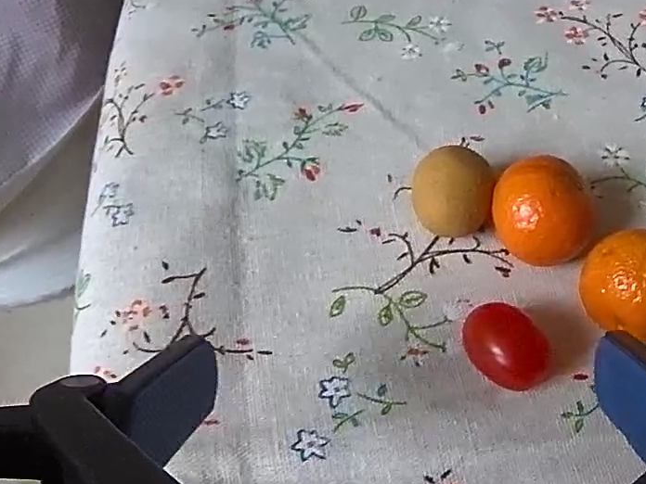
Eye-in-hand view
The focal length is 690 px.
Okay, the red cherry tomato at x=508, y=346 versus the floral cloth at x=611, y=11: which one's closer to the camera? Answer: The red cherry tomato
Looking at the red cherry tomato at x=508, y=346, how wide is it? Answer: 2.6 centimetres
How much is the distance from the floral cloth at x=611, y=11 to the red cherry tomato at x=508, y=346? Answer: 17.4 centimetres
